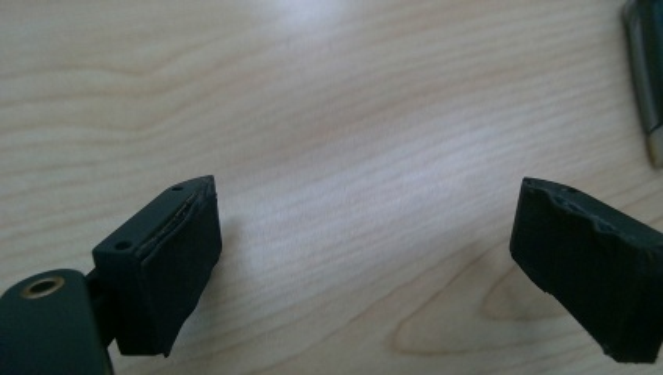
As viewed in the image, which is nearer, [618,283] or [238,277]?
[618,283]

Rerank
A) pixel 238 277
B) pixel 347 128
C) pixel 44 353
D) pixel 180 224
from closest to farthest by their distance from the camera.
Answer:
1. pixel 44 353
2. pixel 180 224
3. pixel 238 277
4. pixel 347 128

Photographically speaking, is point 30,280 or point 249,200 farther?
point 249,200

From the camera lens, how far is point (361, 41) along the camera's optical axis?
5.46 inches

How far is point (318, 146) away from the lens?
0.387ft

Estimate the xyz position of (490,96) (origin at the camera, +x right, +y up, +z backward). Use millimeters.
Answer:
(61, 35, -130)

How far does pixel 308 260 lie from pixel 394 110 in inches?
2.49

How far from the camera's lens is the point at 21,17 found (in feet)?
0.447

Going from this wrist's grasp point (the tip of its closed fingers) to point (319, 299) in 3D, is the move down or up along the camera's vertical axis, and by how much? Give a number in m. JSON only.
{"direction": "down", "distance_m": 0.025}

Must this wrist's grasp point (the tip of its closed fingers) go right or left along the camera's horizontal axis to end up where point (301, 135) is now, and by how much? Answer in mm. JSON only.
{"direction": "left", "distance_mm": 20}

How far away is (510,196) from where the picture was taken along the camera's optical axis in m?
0.113

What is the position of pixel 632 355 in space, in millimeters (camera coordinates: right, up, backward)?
(55, -30, -61)

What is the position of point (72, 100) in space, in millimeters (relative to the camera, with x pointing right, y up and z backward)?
(-94, 31, -122)

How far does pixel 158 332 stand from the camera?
0.063 meters

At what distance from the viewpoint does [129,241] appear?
0.061 m

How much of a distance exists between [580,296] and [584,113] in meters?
0.090

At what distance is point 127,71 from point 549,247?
0.488 feet

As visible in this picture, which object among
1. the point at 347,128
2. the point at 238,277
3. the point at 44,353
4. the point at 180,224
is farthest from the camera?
the point at 347,128

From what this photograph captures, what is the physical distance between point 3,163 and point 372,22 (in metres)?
0.144

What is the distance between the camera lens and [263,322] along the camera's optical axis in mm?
95

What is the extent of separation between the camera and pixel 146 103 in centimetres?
12.2

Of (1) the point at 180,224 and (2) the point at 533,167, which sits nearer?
(1) the point at 180,224

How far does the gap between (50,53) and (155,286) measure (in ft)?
0.403

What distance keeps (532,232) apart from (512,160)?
45 mm

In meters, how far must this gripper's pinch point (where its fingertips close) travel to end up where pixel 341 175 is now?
0.013

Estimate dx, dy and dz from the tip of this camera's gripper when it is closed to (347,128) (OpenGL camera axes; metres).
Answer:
(-0.004, 0.028, -0.008)

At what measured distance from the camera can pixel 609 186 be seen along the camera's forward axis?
0.381 feet
